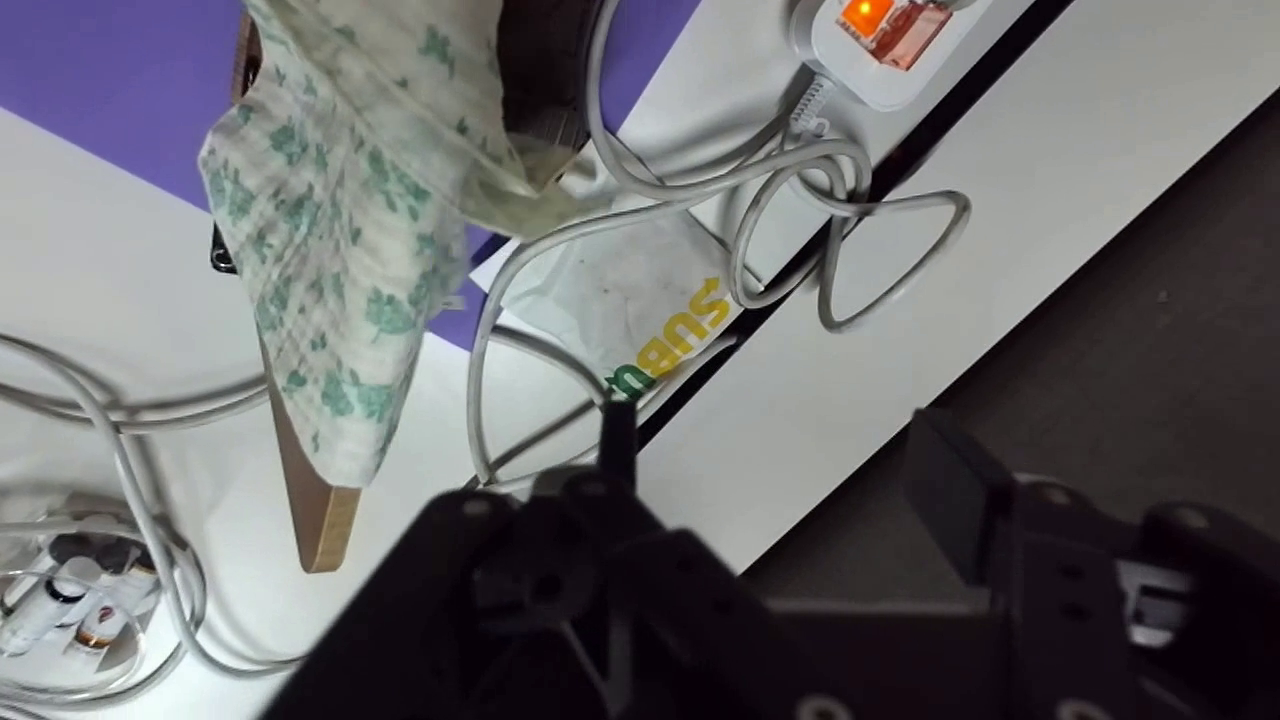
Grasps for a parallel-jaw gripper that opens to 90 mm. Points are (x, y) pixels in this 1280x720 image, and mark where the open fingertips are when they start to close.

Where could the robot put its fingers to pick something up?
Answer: [[840, 272], [890, 313]]

